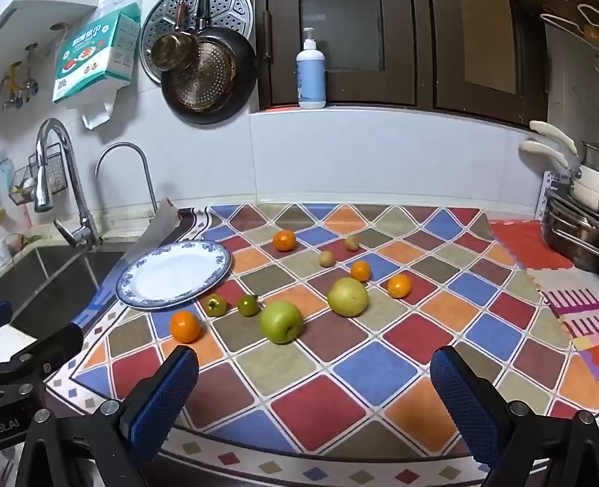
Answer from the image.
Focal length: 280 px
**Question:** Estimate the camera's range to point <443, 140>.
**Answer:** 53.2 centimeters.

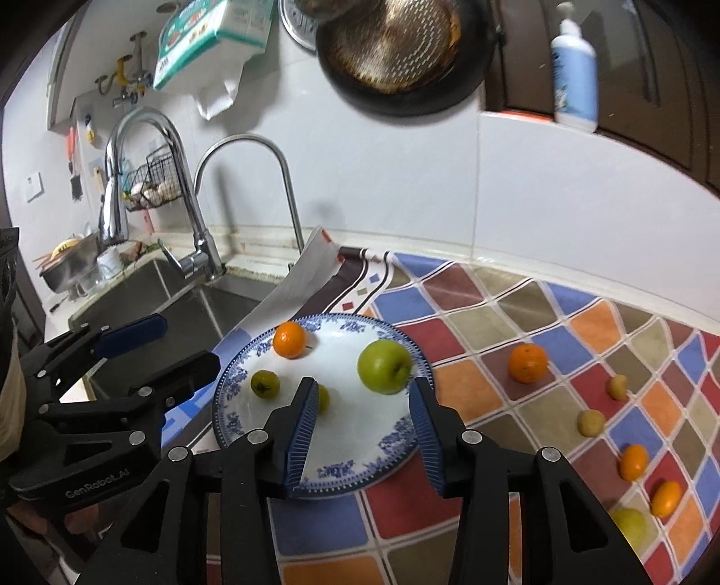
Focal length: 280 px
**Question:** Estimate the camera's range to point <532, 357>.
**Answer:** 22.9 centimeters.

